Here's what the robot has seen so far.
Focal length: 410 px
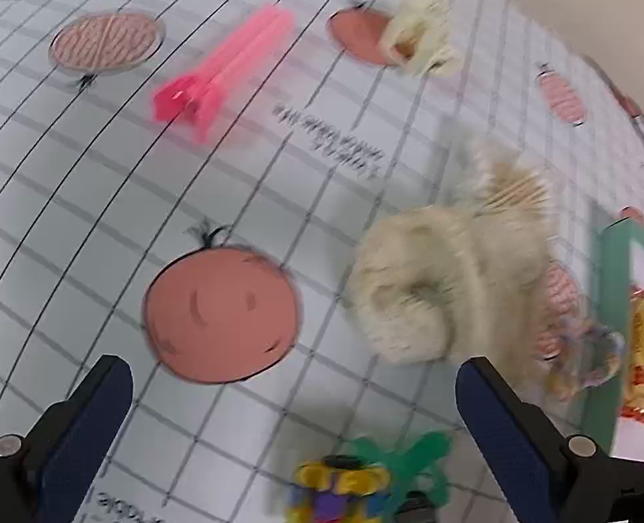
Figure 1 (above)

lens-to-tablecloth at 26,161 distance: 16.6 cm
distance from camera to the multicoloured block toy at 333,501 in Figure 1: 13.3 cm
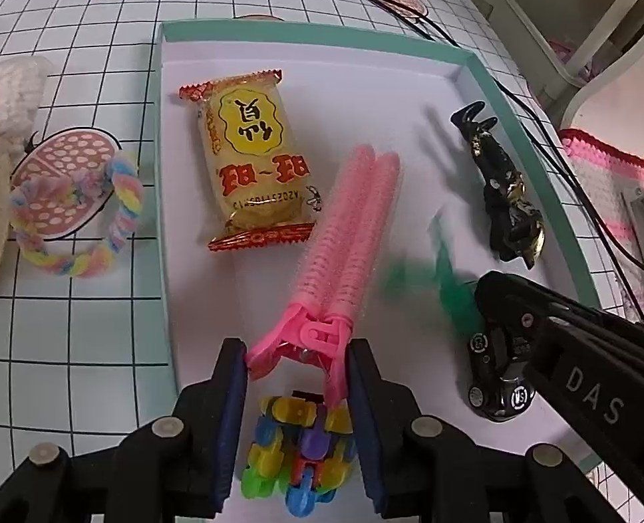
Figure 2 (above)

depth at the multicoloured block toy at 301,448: 12.5 cm
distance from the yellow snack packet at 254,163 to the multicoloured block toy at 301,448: 11.9 cm
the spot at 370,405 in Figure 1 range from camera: 18.4 cm
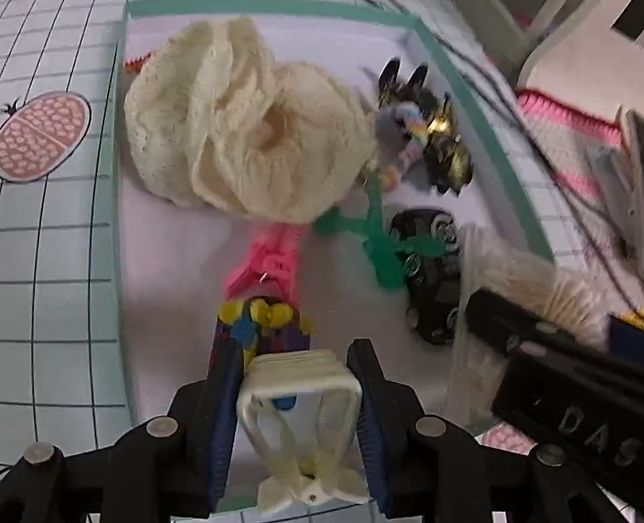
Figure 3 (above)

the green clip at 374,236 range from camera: 20.2 cm
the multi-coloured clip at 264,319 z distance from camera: 14.7 cm
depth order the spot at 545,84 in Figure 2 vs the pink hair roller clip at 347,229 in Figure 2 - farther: the spot at 545,84 in Figure 2
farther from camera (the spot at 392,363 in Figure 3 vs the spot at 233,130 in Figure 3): the spot at 392,363 in Figure 3
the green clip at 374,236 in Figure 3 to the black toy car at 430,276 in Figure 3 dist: 3.4 cm
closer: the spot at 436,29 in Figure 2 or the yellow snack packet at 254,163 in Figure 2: the yellow snack packet at 254,163 in Figure 2
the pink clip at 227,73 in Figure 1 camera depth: 18.6 cm
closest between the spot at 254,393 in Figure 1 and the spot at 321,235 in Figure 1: the spot at 254,393 in Figure 1
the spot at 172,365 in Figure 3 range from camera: 16.6 cm
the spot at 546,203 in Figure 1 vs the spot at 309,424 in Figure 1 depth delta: 4.8 cm
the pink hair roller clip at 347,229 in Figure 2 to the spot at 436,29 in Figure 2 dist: 30.2 cm
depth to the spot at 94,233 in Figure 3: 17.9 cm
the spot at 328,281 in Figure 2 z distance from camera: 13.0 cm
